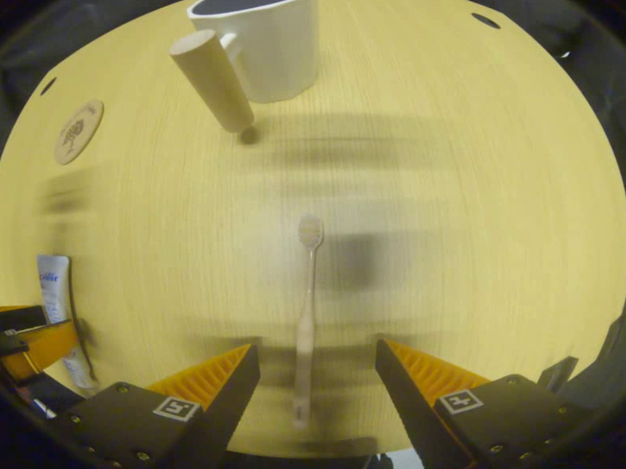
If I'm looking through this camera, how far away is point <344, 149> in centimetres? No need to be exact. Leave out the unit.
15
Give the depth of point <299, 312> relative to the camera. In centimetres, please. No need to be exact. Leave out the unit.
14
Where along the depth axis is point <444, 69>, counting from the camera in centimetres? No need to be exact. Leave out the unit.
16
